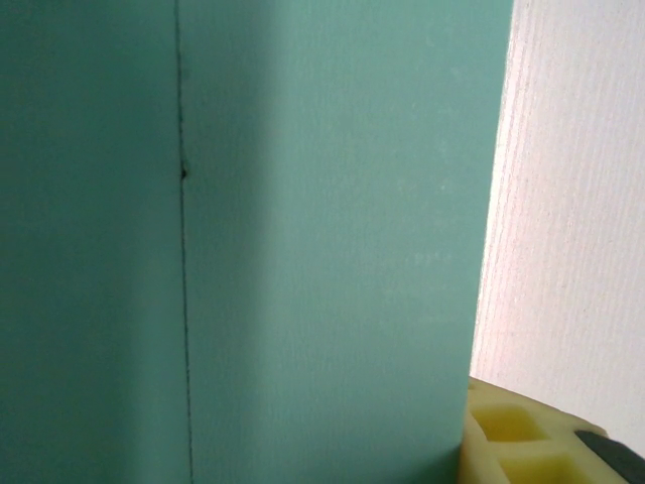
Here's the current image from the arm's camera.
Input: Hey, which is nearer the camera, the surface at (594, 114) or the surface at (441, 242)?
Output: the surface at (441, 242)
Input: Can you tell if the surface at (620, 354) is more than 10 centimetres away from the camera? Yes or no?
Output: yes
Input: In this photo, does the surface at (510, 125) lie less than 9 centimetres from the point the shot was taken from? Yes or no?
Output: no
Input: Please compute the straight-line distance between the surface at (583, 51) and the surface at (620, 354).
Output: 13.6 centimetres
Input: Estimate the camera's range to the surface at (591, 372).
Output: 18.3 centimetres
Input: The surface at (534, 166) is less than 30 centimetres from camera, true? Yes or no?
Output: yes
Input: What's the 3D distance the surface at (510, 125) to the surface at (441, 242)?
Output: 12.8 centimetres
Input: Quick one: depth of the surface at (583, 51)?
Output: 15.6 centimetres
